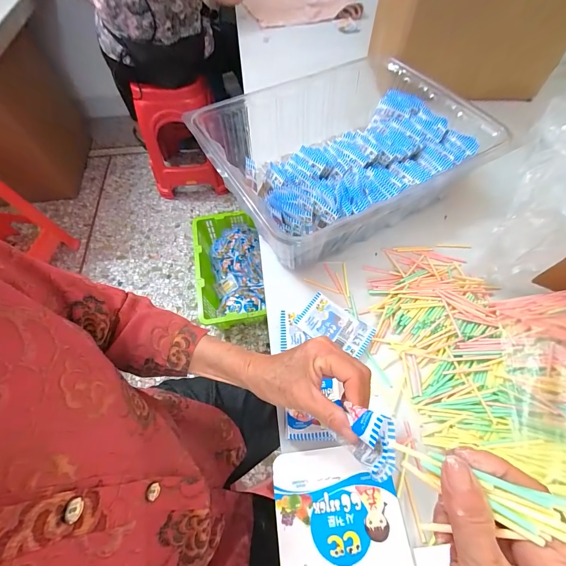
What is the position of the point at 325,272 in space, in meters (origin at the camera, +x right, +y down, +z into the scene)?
(0.072, -0.018, 0.496)

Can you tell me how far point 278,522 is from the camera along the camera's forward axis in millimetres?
330

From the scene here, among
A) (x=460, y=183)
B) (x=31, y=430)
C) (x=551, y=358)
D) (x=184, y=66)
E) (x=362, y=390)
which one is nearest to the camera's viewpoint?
(x=31, y=430)

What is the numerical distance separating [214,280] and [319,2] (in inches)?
38.63

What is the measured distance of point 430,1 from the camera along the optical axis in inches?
25.27

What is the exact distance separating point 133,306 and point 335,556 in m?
0.35

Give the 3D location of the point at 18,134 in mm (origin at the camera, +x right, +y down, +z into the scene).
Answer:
(-1051, -591, 1173)

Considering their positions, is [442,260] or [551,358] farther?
[442,260]

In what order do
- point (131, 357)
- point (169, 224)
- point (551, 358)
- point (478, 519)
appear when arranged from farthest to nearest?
point (169, 224) → point (551, 358) → point (131, 357) → point (478, 519)

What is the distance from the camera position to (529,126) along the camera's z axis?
2.007ft

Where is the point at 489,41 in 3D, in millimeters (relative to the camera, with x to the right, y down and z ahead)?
(473, -553, 675)

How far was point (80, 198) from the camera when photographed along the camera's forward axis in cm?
141.8

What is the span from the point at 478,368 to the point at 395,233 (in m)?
0.26

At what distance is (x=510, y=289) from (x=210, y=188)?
4.221ft

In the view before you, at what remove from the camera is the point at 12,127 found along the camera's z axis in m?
1.14

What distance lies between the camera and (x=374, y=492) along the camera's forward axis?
0.34 metres

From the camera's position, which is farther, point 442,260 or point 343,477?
point 442,260

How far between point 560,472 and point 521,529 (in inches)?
10.02

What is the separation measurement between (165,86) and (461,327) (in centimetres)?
118.7

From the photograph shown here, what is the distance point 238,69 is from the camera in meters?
1.21

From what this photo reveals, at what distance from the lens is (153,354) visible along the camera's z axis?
1.074ft

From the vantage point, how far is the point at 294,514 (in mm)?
333

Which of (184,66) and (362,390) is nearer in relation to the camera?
(362,390)
